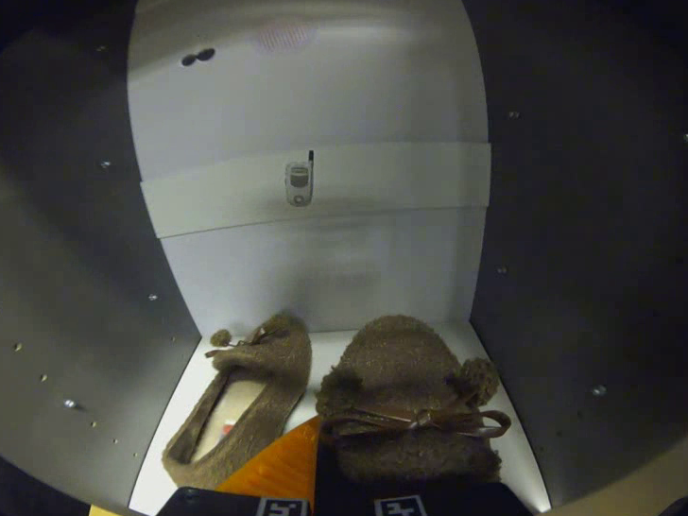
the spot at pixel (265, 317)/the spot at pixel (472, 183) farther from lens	spot at pixel (265, 317)
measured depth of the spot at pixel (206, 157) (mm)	260
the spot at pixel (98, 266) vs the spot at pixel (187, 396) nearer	spot at pixel (98, 266)
